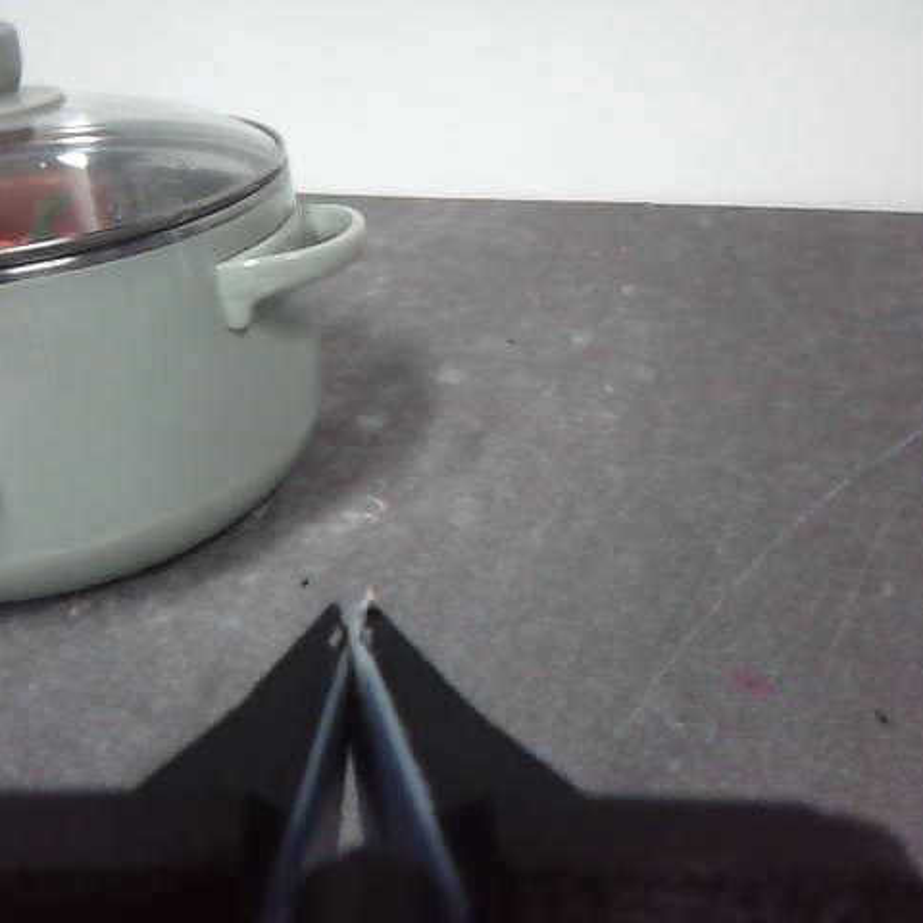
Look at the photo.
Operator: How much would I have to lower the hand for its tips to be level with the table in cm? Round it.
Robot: Around 13 cm.
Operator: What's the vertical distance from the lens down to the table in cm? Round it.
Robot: Around 22 cm.
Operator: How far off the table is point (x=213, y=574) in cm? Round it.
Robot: Around 0 cm.
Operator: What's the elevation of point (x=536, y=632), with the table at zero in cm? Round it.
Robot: Around 0 cm.
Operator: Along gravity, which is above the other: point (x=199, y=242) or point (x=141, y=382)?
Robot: Point (x=199, y=242).
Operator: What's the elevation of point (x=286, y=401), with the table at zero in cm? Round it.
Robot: Around 6 cm.
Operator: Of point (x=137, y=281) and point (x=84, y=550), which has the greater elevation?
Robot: Point (x=137, y=281).
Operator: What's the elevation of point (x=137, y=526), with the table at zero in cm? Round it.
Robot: Around 4 cm.
